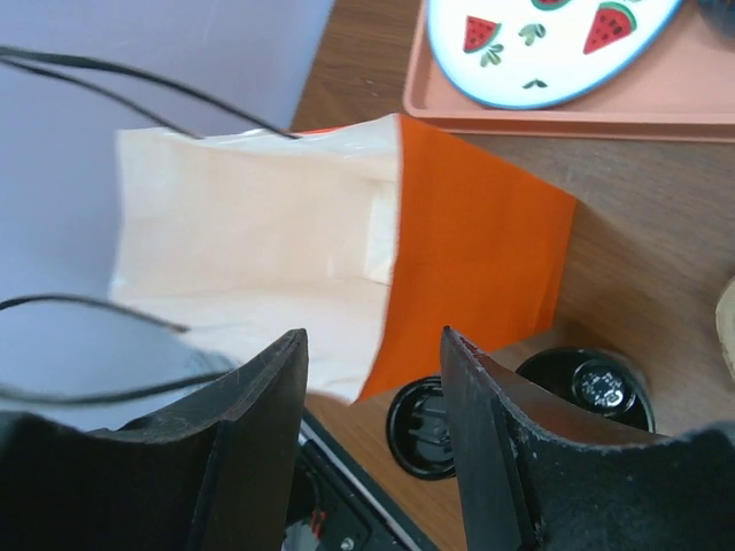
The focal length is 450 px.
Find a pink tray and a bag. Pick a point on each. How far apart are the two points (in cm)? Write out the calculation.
Pink tray: pixel (674, 94), depth ≈ 31.1 cm
Bag: pixel (411, 238), depth ≈ 18.6 cm
Difference in the image plane ≈ 22.4 cm
Depth difference = 31.1 − 18.6 = 12.5 cm
Distance = √(difference in the image plane² + depth difference²) = √(22.4² + 12.5²) = 25.7 cm
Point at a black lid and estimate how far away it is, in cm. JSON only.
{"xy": [417, 429], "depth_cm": 42.6}
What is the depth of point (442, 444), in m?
0.409
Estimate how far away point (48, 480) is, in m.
0.037
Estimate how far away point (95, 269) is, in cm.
52.9
